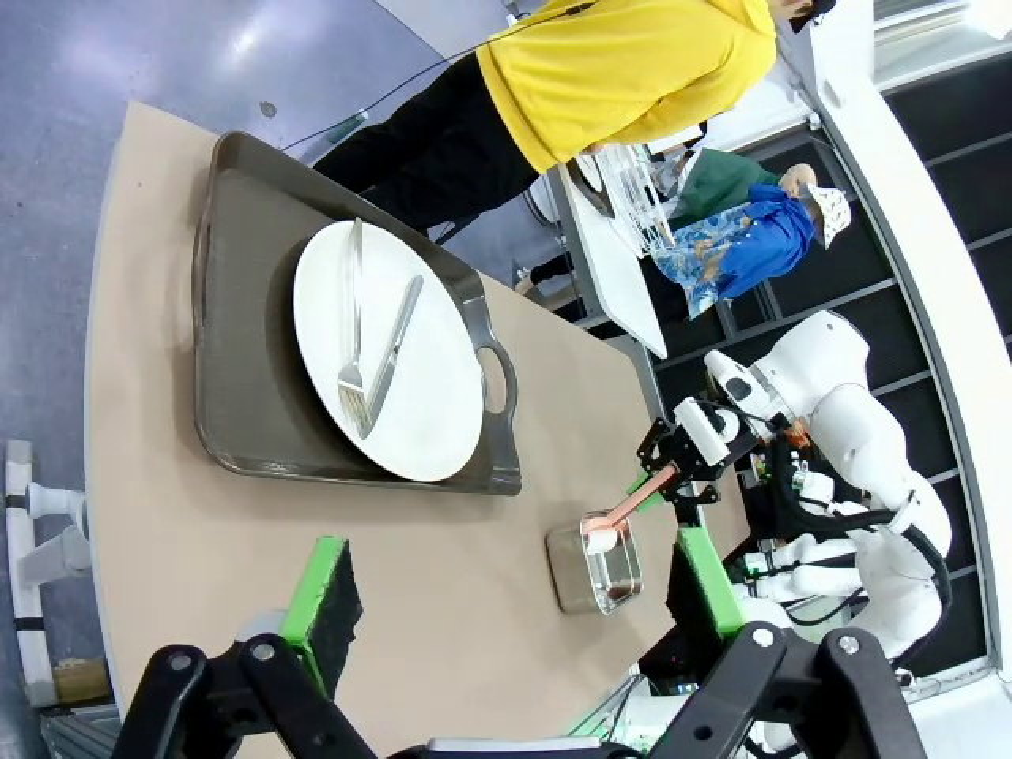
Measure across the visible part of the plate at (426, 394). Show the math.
True span ~ 24.9 cm
Edges: (325, 228), (449, 475)
Span in pixels = sqrt((449 - 325)**2 + (475 - 228)**2) = 276 px
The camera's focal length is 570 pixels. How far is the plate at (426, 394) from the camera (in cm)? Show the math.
Depth = focal length * true span / span in pixels = 570 * 24.9 / 276 = 51.4 cm
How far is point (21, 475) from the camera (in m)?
0.79
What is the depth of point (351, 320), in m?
0.49
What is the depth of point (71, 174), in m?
1.06
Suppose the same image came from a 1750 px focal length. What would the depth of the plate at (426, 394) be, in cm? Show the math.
Depth = focal length * true span / span in pixels = 1750 * 24.9 / 276 = 157.9 cm
